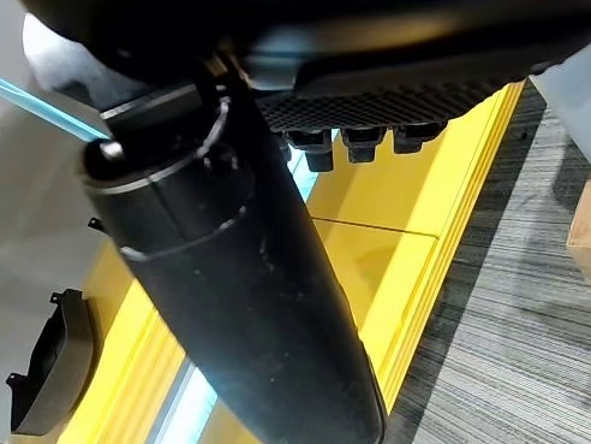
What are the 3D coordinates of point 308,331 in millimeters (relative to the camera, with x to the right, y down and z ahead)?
(3, 24, 77)

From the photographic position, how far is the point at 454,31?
53mm

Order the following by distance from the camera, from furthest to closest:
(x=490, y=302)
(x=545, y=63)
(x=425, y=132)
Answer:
1. (x=490, y=302)
2. (x=425, y=132)
3. (x=545, y=63)

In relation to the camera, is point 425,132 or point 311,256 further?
point 425,132

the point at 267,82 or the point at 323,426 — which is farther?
the point at 323,426

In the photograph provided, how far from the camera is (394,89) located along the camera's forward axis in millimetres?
67

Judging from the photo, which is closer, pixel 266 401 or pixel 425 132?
pixel 266 401

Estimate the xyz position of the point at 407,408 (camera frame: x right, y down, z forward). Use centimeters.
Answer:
(24.2, 40.2, 73.6)

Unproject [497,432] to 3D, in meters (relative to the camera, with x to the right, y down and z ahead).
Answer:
(0.363, 0.376, 0.594)

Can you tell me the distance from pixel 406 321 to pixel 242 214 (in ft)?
1.998

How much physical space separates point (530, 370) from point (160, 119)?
0.749 meters

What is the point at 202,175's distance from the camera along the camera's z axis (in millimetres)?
63

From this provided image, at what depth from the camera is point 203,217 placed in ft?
0.211

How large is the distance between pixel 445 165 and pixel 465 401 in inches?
18.20

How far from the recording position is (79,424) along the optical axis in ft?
1.384

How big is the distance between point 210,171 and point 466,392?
773 mm

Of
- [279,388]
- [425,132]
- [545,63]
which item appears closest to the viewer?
[545,63]

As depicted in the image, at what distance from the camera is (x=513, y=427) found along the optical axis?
58.0 cm

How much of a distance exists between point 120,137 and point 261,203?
0.087 ft

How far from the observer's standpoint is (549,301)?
0.626m

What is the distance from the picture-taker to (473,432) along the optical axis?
622 millimetres

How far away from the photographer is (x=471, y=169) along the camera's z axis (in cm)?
65.0

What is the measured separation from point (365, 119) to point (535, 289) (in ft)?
2.415
